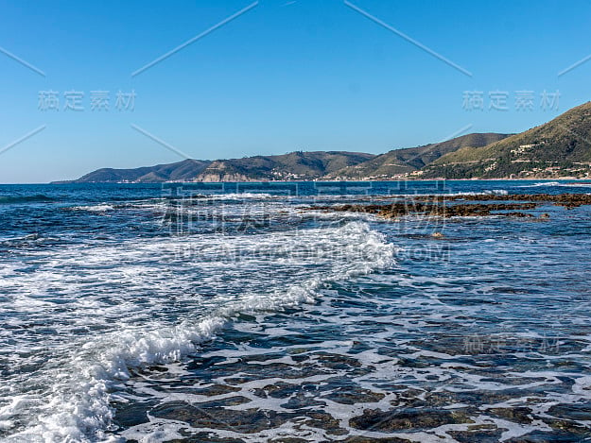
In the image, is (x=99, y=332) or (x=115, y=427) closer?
(x=115, y=427)

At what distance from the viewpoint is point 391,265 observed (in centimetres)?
1323

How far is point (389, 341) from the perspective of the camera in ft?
22.2

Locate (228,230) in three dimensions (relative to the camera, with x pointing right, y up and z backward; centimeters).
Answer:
(-349, -45, -2494)

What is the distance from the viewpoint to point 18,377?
551 centimetres

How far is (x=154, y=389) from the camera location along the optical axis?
528cm

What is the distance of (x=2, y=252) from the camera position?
1629 cm

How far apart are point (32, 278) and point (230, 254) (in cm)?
600

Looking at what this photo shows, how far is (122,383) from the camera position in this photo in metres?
5.45

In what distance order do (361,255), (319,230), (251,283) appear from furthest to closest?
(319,230) > (361,255) > (251,283)

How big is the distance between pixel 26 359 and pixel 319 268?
7.95 metres

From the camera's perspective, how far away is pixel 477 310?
8241mm

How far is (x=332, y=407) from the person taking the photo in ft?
15.6

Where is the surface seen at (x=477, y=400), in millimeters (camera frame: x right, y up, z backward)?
(1816, -1798, -4762)

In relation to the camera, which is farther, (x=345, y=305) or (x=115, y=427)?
(x=345, y=305)

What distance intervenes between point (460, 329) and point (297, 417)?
359cm

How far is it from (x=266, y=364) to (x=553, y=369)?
11.1 feet

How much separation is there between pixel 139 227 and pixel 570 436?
992 inches

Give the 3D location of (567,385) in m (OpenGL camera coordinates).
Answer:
(2.92, -1.76, -5.09)

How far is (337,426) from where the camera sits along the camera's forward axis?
4.35 meters

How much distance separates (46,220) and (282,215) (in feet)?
50.9

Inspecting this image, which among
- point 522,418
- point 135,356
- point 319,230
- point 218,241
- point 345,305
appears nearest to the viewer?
point 522,418

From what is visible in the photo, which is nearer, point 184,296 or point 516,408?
point 516,408
